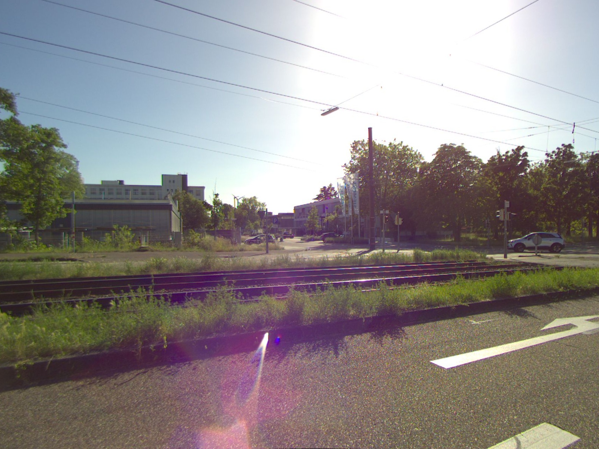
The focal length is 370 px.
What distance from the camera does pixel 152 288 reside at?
920cm

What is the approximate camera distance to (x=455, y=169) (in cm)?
4551

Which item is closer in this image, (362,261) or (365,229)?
(362,261)

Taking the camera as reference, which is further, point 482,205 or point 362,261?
point 482,205

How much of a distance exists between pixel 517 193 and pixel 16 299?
55496 mm

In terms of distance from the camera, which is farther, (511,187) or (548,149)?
(548,149)

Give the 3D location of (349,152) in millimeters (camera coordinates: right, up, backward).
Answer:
(9352, 12817, -67975)

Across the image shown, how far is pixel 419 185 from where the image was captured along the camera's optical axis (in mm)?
48935

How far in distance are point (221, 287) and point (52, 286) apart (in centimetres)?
448

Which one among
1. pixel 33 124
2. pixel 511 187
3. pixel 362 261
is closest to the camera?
pixel 362 261

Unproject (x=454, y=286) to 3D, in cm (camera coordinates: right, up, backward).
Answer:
(323, -123, -753)

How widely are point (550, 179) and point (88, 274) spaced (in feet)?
189

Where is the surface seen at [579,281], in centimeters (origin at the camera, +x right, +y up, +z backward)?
(689, -135, -876)

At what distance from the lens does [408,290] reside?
670 centimetres

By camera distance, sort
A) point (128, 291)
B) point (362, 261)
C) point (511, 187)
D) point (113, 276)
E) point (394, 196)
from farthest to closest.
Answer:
point (394, 196), point (511, 187), point (362, 261), point (113, 276), point (128, 291)

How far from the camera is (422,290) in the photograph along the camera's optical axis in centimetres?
664

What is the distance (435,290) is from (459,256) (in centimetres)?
1258

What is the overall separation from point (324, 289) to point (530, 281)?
186 inches

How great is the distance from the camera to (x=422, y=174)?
4722cm

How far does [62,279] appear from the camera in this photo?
10118mm

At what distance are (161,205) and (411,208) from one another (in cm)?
3193

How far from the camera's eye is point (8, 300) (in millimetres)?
7205

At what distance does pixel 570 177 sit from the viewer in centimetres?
5079
